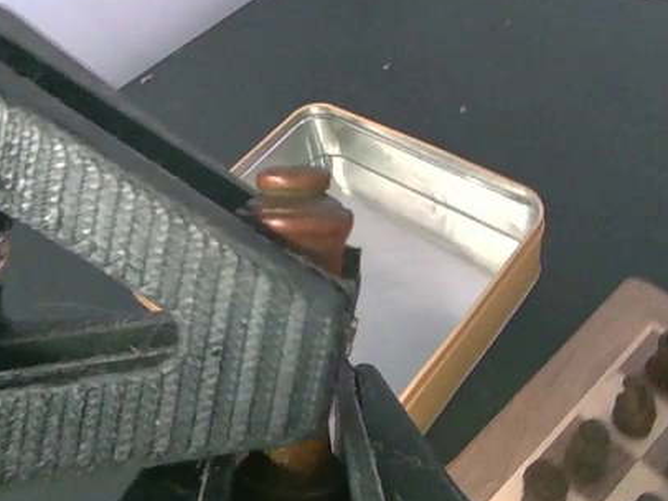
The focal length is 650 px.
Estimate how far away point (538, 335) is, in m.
0.357
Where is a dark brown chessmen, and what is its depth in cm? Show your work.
Location: (545, 493)
Opposite edges: (523, 493), (565, 498)
Size in the image = √((565 − 523)² + (498 − 493)²) = 42 px
Actual size ≈ 1.5 cm
Depth = focal length × actual size ÷ size in the image = 650 × 1.5 ÷ 42 = 23.2 cm
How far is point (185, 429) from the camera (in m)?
0.062
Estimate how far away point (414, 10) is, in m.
0.595
